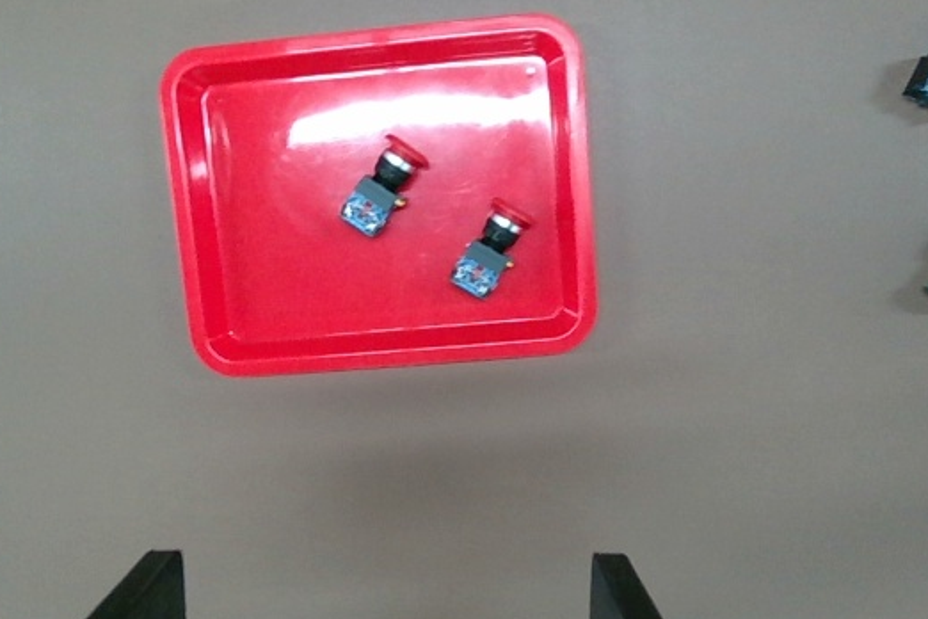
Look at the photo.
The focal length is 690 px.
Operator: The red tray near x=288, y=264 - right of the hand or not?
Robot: no
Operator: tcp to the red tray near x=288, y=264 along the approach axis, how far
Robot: about 42.5 cm
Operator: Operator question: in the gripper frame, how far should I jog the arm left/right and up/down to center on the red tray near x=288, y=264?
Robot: 11.3 cm to the left / 6.1 cm up
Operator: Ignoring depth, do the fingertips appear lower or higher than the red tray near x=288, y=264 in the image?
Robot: lower
